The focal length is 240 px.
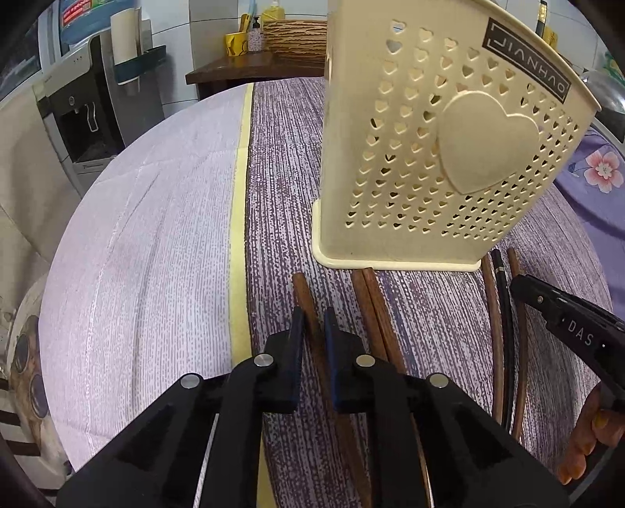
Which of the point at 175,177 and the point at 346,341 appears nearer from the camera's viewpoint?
the point at 346,341

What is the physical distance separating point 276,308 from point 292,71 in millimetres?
645

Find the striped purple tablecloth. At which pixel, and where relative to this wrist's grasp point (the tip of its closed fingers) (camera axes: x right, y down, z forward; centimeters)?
[281, 188], offset (-2.4, -8.6, 5.6)

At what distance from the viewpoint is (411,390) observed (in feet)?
0.211

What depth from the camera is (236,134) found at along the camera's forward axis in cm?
23.6

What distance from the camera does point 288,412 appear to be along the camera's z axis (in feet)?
0.212

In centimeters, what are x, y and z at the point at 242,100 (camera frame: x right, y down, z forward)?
(-10.3, -22.3, 29.1)

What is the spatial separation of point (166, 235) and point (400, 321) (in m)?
0.169

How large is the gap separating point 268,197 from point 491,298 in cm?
18.6

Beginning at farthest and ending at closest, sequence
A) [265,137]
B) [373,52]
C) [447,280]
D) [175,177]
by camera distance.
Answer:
[265,137] > [175,177] > [447,280] > [373,52]

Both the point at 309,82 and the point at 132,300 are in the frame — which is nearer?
the point at 132,300

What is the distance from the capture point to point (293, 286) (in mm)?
139

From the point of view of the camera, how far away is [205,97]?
0.636 meters

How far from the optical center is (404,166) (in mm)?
87

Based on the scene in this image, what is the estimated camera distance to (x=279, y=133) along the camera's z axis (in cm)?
23.9

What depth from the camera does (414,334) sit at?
0.410ft

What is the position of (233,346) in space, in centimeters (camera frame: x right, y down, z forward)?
(-4.2, 5.0, 11.6)

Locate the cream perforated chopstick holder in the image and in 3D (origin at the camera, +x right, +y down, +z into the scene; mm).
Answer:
(430, 156), at (46, -38, 81)

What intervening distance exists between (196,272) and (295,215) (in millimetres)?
80
